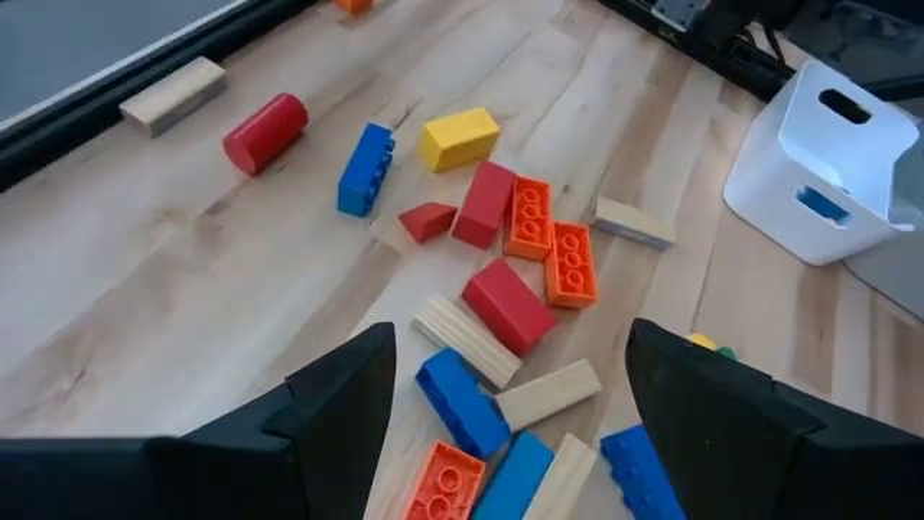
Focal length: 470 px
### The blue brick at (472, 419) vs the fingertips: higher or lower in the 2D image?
Lower

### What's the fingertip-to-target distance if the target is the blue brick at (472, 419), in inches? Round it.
7 in

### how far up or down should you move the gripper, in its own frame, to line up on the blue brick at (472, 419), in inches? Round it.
Down by 5 in

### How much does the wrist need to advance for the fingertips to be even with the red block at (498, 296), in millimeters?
192 mm

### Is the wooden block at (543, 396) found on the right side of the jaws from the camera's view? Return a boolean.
True

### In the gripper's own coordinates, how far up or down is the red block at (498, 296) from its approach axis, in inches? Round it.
Down by 3 in

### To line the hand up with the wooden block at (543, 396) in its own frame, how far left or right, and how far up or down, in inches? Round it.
Right by 2 in, then down by 5 in

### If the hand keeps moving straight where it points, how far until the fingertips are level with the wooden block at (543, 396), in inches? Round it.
6 in

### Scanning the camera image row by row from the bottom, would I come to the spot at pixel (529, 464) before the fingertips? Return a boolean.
True

